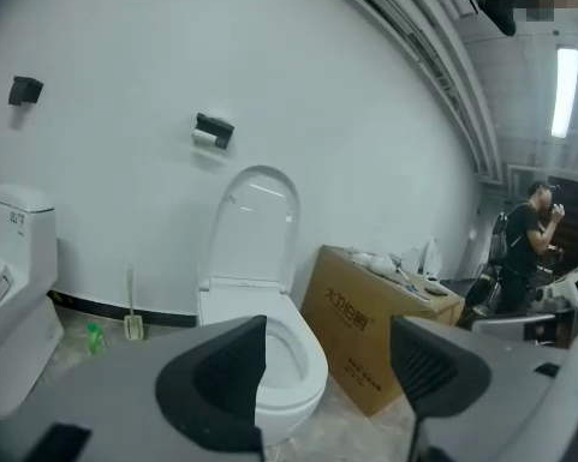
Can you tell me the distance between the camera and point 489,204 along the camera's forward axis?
8.798 ft

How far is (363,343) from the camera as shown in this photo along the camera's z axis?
720 millimetres

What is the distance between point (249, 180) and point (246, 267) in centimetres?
35.7

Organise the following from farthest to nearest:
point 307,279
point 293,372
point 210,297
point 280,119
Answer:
point 307,279, point 280,119, point 210,297, point 293,372

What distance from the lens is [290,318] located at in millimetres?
649

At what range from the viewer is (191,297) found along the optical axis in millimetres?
947

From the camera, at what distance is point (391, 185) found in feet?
4.337

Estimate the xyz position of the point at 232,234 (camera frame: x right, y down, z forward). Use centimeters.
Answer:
(-22.5, 1.4, 72.8)

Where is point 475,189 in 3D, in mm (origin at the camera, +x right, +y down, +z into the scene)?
(3552, -856, 2344)

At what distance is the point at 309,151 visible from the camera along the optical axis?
3.265ft

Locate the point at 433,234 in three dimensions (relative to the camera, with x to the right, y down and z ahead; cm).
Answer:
(182.4, 4.6, 186.1)

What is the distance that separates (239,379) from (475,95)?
98.25 inches

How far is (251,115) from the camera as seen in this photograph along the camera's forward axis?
83.5 centimetres

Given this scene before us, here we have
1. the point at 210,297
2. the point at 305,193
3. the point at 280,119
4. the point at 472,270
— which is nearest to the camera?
the point at 210,297

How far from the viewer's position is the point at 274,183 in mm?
791

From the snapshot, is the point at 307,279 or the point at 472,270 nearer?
the point at 307,279

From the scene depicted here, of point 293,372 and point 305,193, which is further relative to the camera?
point 305,193

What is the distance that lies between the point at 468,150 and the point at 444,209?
1.292m

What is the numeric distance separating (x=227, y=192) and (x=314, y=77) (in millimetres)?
854

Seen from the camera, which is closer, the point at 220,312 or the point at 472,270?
the point at 220,312

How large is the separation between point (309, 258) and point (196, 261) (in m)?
0.667

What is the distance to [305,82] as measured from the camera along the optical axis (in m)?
0.870

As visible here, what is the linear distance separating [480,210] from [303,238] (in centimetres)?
454.4
